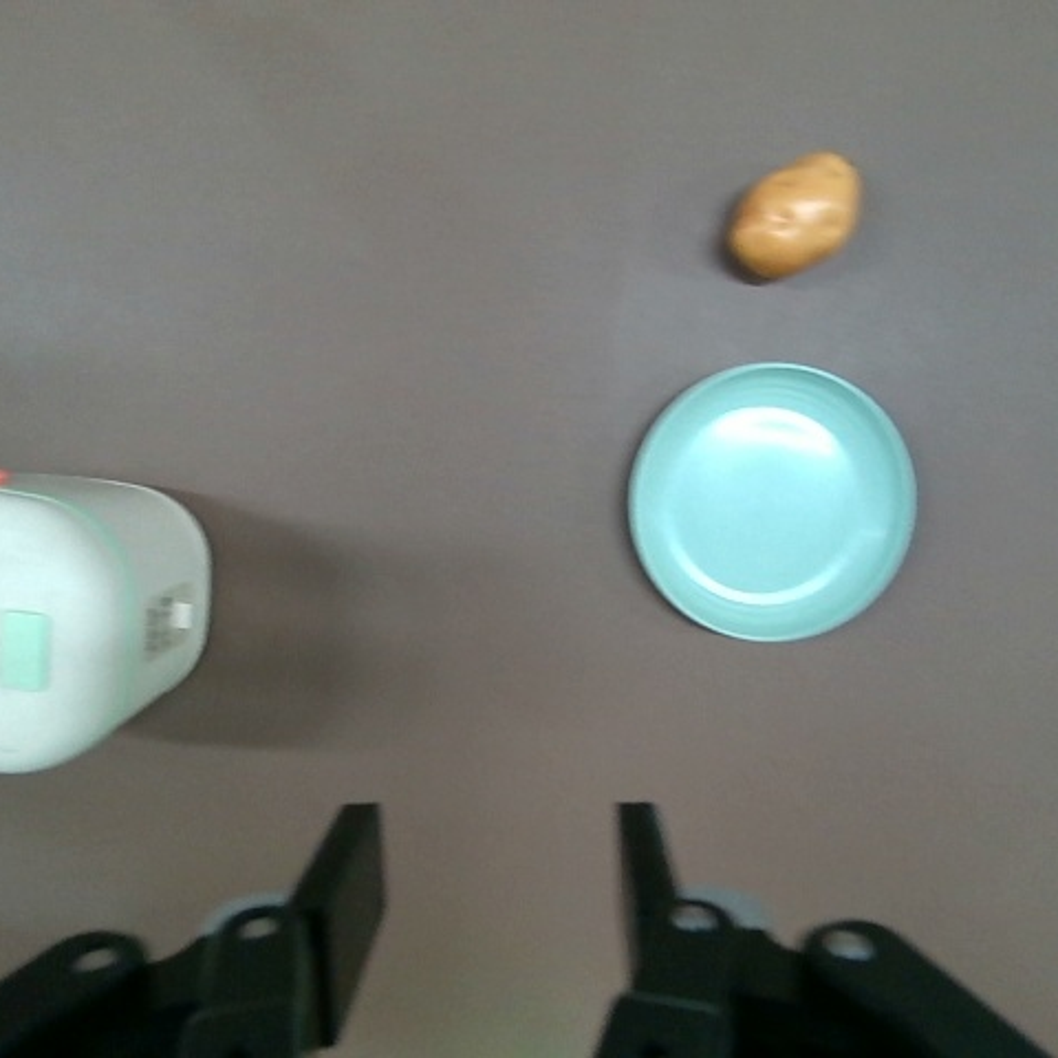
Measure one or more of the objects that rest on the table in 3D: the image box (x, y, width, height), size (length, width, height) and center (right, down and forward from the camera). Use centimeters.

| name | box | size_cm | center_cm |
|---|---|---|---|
| brown potato | [730, 152, 132, 128] | [8.9, 6.5, 4.9] | [17.9, -21.0, 57.3] |
| light blue plate | [628, 364, 289, 277] | [19.7, 19.4, 2.0] | [17.3, -1.8, 60.8] |

